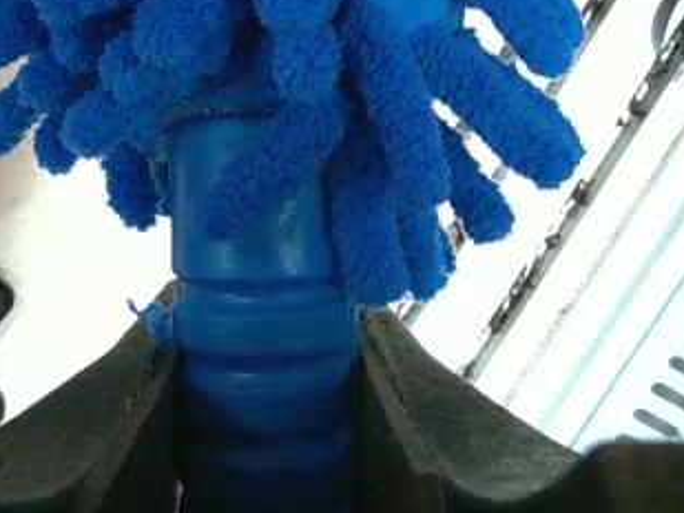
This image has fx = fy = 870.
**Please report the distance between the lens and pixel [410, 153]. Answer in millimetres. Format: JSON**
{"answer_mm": 103}

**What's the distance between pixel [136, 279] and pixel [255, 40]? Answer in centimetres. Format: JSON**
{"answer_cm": 20.5}

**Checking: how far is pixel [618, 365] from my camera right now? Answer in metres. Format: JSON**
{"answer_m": 0.312}

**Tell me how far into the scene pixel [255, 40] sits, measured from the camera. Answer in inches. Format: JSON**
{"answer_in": 4.0}

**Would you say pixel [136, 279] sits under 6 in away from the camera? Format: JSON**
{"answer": false}

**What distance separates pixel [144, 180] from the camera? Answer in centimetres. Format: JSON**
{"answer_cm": 12.3}

